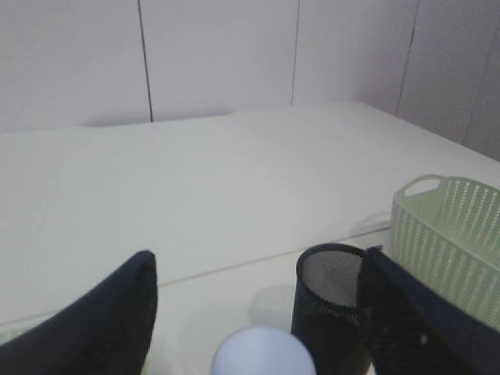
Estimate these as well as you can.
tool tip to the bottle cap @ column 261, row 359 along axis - 0.2 inches
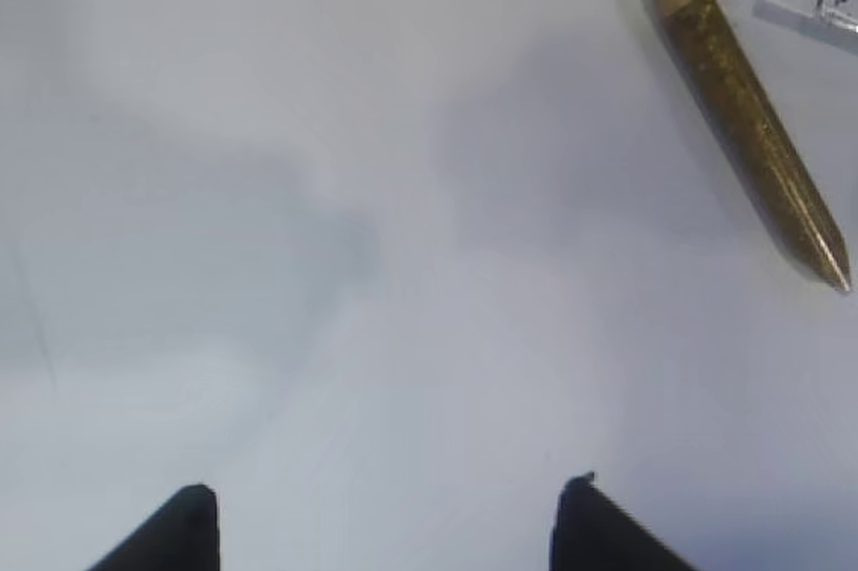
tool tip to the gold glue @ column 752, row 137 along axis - 4.9 inches
